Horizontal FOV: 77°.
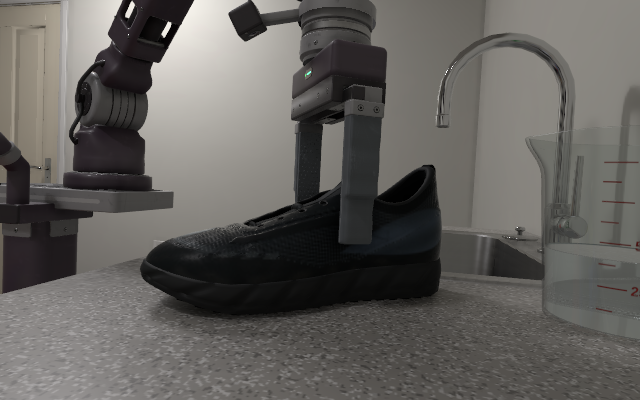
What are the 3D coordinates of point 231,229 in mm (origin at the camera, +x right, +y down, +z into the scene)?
(-71, 24, 319)

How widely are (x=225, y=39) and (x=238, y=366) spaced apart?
86.78 inches

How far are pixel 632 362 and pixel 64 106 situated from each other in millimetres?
2780

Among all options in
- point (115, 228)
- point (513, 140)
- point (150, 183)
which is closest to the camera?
point (150, 183)

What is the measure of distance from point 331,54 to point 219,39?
2070 millimetres

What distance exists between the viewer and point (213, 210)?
2.189 m

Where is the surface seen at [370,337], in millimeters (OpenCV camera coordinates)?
(33, 89, 259)

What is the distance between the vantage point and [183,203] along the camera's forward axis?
87.61 inches

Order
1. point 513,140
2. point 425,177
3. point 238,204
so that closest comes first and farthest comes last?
point 425,177
point 513,140
point 238,204

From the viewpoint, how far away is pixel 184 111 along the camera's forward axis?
220.8 centimetres

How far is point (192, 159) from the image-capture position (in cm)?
220.6

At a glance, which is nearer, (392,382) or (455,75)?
(392,382)

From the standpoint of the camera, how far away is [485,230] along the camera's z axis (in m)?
1.020

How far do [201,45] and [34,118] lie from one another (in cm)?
116.4

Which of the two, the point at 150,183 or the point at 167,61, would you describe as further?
the point at 167,61

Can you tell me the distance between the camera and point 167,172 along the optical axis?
88.20 inches

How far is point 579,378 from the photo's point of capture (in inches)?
8.49

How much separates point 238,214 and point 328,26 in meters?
1.896

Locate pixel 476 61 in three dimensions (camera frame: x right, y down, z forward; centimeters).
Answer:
(73.8, -65.3, 188.7)

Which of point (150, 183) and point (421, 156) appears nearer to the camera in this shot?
point (150, 183)

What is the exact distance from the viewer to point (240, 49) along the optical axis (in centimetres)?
212.9

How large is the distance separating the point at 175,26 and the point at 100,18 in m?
2.161

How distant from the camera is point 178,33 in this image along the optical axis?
220.2 cm
